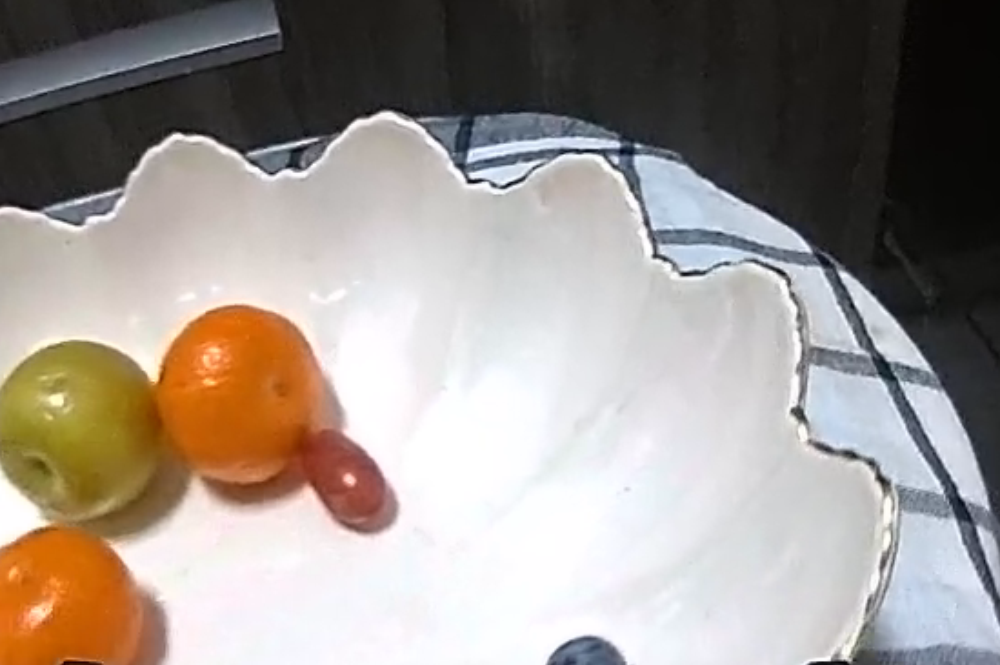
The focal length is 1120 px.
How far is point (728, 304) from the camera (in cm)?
24.6
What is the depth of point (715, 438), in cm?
24.5
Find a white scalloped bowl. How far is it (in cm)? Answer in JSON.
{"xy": [584, 420], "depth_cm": 28.0}
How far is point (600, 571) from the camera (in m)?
0.263
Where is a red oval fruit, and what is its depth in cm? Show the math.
Location: (342, 478)
Opposite edges: (311, 433), (381, 526)
Size in the image = √((381 - 311)² + (526 - 433)²) = 116 px
True size ≈ 3.0 cm
Depth = focal length × true size / size in the image = 1120 × 3.0 / 116 = 29.0 cm
